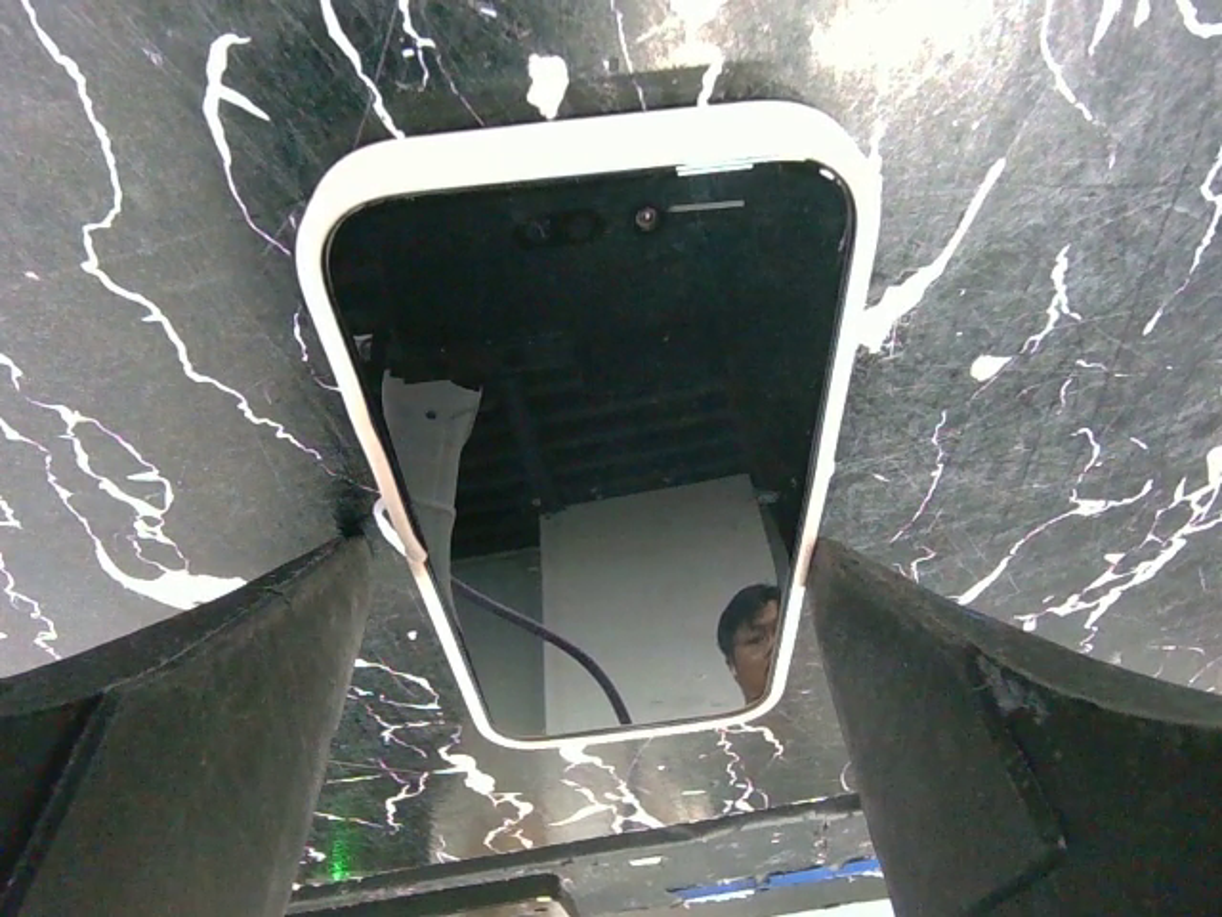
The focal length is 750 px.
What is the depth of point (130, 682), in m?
0.078
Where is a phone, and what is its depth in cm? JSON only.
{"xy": [587, 323], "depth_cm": 10.6}
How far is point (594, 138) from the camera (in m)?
0.087
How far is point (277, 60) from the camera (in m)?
0.087
